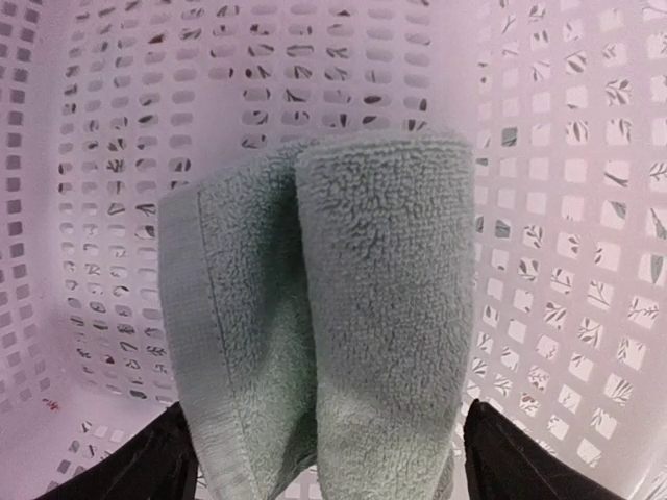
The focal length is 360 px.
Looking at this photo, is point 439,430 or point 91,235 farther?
point 91,235

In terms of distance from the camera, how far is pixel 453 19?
12.9cm

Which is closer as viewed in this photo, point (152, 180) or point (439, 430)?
point (439, 430)

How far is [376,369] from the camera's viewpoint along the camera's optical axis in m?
0.08

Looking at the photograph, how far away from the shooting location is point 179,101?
0.14m

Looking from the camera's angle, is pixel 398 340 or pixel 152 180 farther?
pixel 152 180

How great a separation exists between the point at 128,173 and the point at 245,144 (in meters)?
0.06

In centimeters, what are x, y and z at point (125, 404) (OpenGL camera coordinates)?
(-11.7, -9.1, -16.5)

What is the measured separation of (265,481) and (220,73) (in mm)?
148

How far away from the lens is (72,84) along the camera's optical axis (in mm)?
127

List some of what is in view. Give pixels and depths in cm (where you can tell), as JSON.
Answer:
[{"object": "sage-green towel", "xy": [334, 303], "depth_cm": 7.9}, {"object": "basket", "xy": [584, 209]}]

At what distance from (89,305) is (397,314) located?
0.524 ft

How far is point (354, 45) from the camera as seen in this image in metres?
0.13

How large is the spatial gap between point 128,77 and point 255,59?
0.197 feet

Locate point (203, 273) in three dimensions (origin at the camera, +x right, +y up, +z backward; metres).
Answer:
(-0.028, -0.006, -0.075)

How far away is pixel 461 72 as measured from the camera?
134 millimetres

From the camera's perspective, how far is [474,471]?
0.08 metres

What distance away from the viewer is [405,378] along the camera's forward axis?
7.9cm
